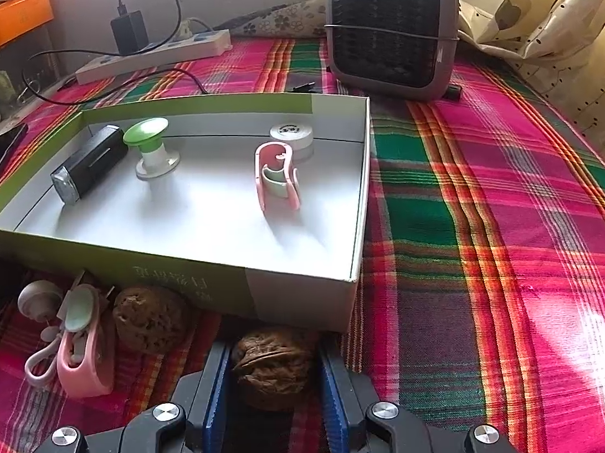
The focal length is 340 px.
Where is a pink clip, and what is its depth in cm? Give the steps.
Position in the image: (274, 170)
Edge pixels: (255, 178), (297, 174)
Apparent size = √((297 - 255)² + (178 - 174)²) = 42 px
Real size ≈ 2.3 cm
Depth = focal length × real size / apparent size = 340 × 2.3 / 42 = 18.6 cm
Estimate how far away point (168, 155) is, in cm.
23.0
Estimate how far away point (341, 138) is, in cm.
21.9
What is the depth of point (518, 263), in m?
0.144
